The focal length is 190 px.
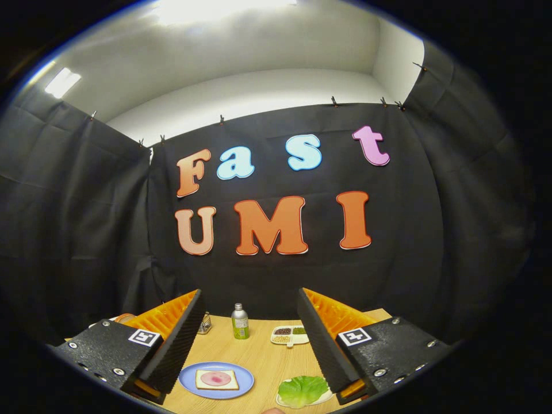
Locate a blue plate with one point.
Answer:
(186,380)

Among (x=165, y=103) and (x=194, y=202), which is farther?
(x=165, y=103)

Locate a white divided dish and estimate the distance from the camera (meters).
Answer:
[290, 335], 0.573 meters

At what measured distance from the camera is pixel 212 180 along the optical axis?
1.074 meters

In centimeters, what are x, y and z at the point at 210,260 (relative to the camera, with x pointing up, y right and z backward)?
(-33.9, -36.1, -96.2)

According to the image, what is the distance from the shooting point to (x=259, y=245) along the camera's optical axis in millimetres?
925

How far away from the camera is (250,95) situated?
1.909 meters

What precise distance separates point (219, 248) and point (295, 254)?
1.338 feet

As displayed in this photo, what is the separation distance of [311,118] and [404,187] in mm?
730

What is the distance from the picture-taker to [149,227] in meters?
1.096

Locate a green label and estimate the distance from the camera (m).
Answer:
(240, 324), 0.556 m

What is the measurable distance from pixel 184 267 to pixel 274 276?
565mm

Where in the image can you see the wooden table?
(260,356)

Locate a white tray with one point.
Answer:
(283, 401)

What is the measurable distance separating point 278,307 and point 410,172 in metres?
1.123

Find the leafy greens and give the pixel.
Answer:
(303, 390)

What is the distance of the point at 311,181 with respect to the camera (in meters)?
0.954

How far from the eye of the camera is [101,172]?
2.519 ft

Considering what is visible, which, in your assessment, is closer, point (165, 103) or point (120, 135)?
point (120, 135)

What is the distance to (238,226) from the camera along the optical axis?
0.967 metres

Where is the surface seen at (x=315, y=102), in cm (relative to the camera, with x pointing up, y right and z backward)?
(89.8, 32.3, -118.6)

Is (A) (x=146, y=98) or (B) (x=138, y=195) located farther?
(A) (x=146, y=98)

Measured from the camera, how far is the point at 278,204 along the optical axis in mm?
947
